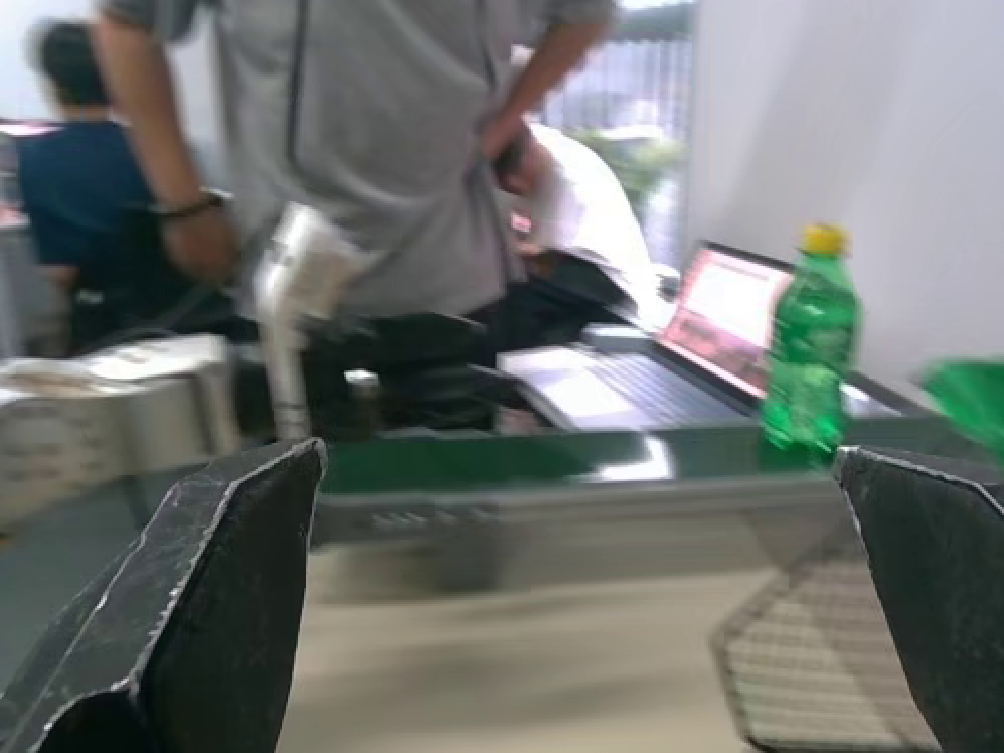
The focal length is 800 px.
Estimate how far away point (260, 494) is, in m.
0.08
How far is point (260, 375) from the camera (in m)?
0.37
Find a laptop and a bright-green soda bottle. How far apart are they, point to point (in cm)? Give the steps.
Laptop: at (699, 373), depth: about 127.3 cm
Bright-green soda bottle: at (819, 309), depth: about 49.3 cm
Offset across the image: about 10.4 cm
Depth offset = 127.3 - 49.3 = 78.0 cm
Straight-line distance = sqrt(offset across the image^2 + depth offset^2) = sqrt(10.4^2 + 78.0^2) = 78.7 cm
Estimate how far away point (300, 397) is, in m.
0.36
